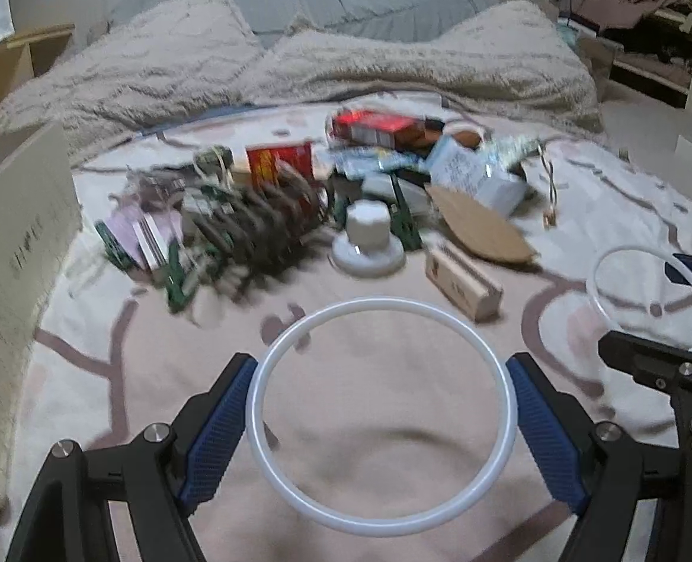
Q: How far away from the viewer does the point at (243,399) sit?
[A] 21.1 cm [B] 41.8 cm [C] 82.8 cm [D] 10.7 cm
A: D
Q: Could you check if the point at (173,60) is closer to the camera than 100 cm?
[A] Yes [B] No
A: A
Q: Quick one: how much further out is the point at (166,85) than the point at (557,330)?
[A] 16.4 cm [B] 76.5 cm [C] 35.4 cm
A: C
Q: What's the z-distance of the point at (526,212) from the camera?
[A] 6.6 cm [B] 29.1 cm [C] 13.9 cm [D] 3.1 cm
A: B
